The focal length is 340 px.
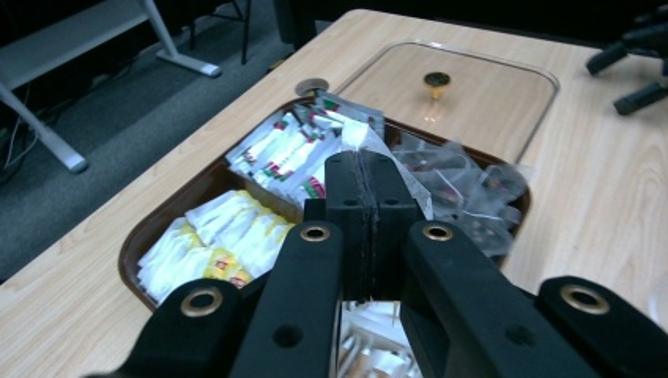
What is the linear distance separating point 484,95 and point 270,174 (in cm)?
30.0

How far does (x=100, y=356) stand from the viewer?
28.1 centimetres

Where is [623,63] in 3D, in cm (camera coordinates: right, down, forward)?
(38.0, -16.5, 44.7)

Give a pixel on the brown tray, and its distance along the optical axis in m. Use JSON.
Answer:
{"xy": [169, 216], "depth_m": 0.302}

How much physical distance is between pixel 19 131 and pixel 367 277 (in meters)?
2.51

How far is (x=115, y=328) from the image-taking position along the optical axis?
295 mm

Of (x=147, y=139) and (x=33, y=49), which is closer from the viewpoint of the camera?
(x=147, y=139)

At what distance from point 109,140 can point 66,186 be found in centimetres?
30.0

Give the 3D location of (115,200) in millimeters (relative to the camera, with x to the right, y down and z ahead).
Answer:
(-254, 13, 395)

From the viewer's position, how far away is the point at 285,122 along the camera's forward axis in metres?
0.35

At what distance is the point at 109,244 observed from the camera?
1.162 feet

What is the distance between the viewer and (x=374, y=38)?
56.5 centimetres

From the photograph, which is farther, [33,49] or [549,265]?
[33,49]

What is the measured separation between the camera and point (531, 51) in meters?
0.49

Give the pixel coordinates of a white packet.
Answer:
(371, 142)

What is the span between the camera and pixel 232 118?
0.47 meters

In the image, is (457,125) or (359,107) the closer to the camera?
(359,107)

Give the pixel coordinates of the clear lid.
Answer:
(481, 95)

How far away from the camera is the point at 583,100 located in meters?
0.41

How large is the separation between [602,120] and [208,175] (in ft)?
1.43
